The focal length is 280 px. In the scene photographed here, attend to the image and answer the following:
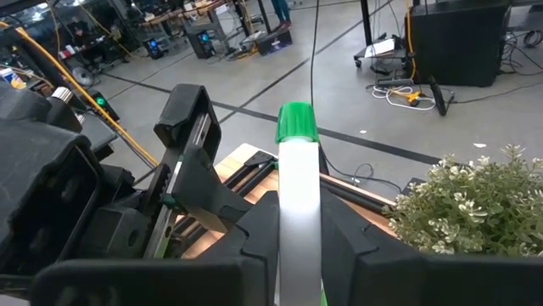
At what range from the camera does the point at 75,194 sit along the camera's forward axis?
11.4 cm

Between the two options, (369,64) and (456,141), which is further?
(369,64)

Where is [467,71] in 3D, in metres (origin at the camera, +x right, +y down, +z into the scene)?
(1.487, -0.624, 2.045)

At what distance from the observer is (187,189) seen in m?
0.133

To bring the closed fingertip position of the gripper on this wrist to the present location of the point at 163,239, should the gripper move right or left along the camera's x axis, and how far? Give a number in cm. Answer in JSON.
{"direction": "left", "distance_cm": 6.6}

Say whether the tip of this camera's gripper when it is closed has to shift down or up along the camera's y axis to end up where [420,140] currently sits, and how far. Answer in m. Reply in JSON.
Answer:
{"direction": "up", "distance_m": 0.116}

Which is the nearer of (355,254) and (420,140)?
(355,254)

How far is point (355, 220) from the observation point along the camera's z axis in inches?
3.05

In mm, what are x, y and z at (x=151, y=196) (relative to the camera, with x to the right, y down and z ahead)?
(-61, 22, 143)

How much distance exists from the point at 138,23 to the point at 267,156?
650.7 centimetres

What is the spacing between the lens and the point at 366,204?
53.4 cm

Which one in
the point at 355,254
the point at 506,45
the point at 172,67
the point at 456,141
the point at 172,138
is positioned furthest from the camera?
the point at 172,67

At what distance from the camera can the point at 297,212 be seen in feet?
0.305

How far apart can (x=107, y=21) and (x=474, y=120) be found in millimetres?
6651

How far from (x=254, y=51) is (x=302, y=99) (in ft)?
7.399

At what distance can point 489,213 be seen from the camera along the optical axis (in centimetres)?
24.8

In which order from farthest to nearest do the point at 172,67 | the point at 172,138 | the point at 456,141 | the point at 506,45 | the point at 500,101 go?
the point at 172,67
the point at 506,45
the point at 500,101
the point at 456,141
the point at 172,138

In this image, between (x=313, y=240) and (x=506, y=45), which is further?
(x=506, y=45)

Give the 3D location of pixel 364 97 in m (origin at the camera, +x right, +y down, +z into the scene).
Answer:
(0.870, -0.526, 2.502)

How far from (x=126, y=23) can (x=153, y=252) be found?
6.913 meters

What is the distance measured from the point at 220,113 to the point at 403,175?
2184 mm

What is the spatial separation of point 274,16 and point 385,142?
406.6 cm

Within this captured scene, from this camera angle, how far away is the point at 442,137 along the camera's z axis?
1.799 meters

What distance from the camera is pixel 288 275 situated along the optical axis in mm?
90

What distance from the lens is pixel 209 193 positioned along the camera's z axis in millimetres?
141

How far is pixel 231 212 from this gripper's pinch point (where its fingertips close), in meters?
0.044

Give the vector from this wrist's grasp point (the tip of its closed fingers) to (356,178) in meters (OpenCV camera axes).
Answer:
(0.556, 0.134, 1.664)
